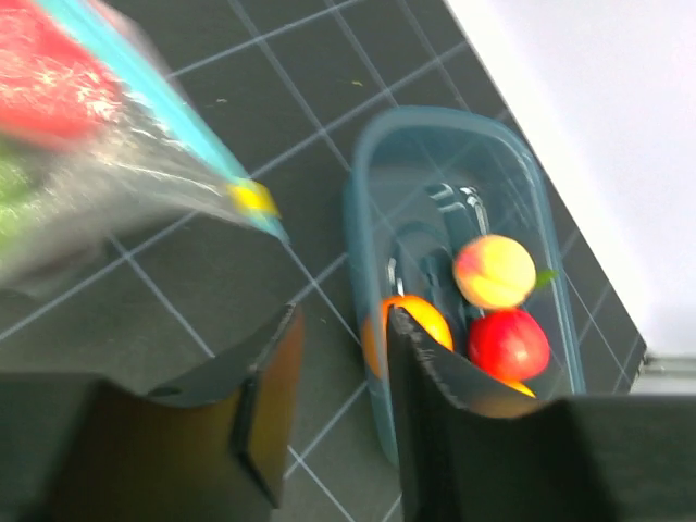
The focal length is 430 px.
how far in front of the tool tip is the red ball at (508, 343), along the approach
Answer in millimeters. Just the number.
125
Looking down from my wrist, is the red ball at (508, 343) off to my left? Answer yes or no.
no
